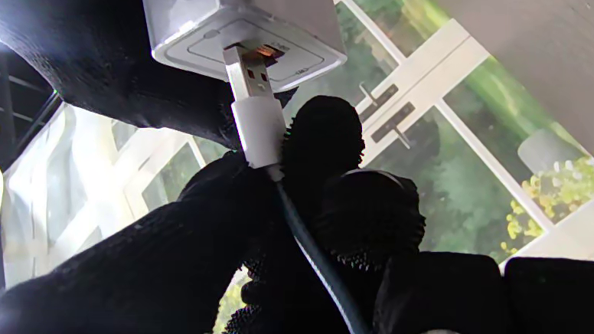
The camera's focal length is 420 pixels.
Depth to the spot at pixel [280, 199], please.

98 mm

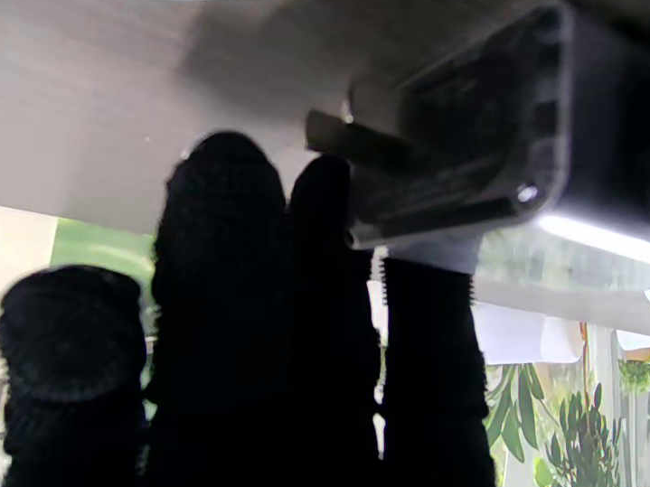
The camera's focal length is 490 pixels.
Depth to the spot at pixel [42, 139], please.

145 mm

